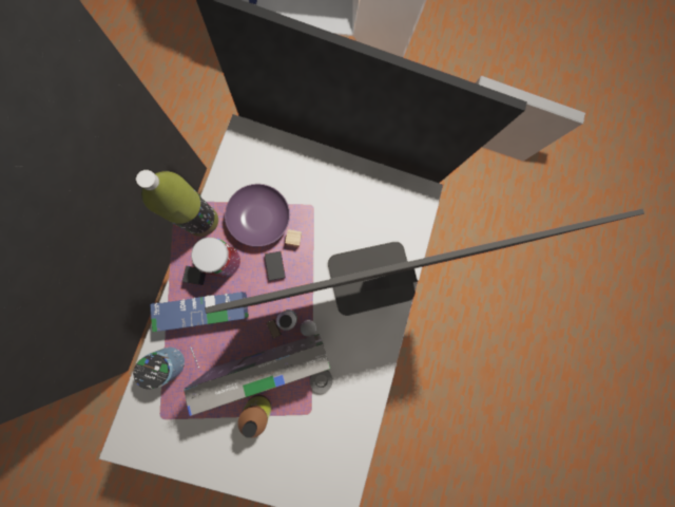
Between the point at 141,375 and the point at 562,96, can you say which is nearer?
the point at 141,375

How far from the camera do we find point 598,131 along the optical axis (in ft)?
5.824

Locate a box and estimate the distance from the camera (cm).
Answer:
(274, 265), 85.4 cm

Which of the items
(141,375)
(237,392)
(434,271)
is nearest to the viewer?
(237,392)

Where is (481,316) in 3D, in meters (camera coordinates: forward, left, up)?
(1.573, -0.696, -0.303)

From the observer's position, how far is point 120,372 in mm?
1327

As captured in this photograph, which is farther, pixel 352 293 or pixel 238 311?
pixel 352 293

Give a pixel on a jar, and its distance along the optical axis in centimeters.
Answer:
(158, 368), 72.0 centimeters

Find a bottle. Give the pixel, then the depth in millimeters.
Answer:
(254, 416), 714 millimeters

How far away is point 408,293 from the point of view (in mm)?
891

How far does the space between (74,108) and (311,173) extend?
56.2cm

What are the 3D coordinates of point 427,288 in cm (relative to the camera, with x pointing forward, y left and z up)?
(156.5, -43.4, -17.0)

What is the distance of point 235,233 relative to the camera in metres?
0.846

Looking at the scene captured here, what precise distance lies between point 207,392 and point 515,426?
1.495 metres

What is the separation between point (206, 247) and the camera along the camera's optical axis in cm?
72.7

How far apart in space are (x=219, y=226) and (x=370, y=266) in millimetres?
421

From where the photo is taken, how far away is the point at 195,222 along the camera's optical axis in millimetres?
743

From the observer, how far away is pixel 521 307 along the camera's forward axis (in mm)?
1599

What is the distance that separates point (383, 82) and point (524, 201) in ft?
4.363

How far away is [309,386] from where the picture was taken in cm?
84.3
